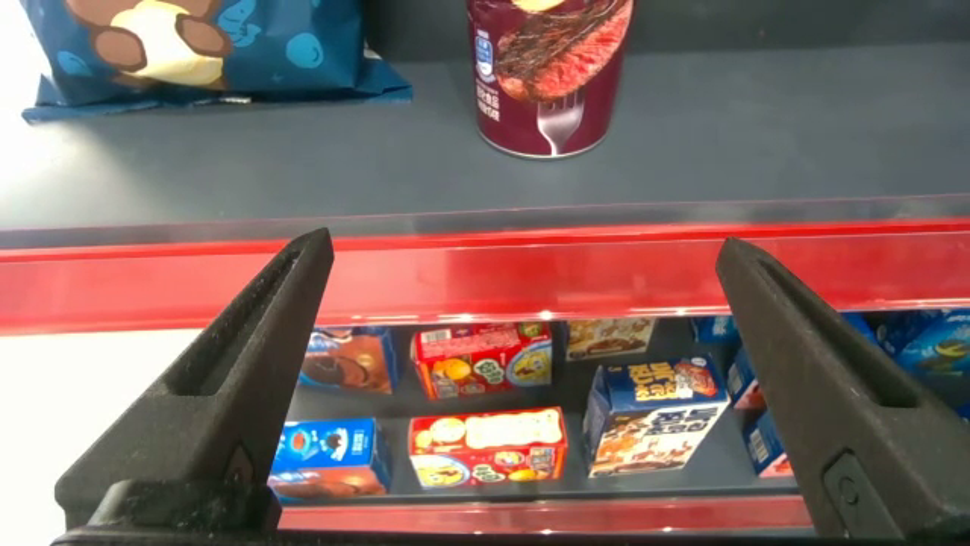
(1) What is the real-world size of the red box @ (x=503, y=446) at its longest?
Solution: About 14.2 cm.
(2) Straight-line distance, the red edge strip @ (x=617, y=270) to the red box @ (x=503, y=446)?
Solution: About 29.2 cm.
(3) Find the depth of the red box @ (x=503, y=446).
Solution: About 45.0 cm.
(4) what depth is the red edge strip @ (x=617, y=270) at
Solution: About 20.6 cm.
